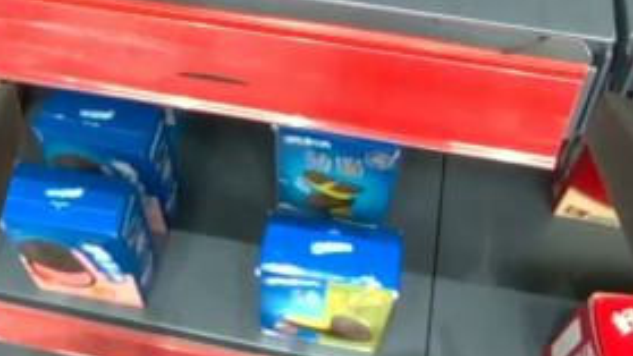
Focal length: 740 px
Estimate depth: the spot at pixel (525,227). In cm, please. 70.5 cm from the camera.
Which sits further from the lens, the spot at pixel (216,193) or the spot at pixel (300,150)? The spot at pixel (216,193) is further.
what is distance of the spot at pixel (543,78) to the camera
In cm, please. It's 26.3 cm away.
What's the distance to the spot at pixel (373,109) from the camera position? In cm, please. Depth: 28.0 cm.
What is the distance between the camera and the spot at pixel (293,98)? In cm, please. 28.2 cm.
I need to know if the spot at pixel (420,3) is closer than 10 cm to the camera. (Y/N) N
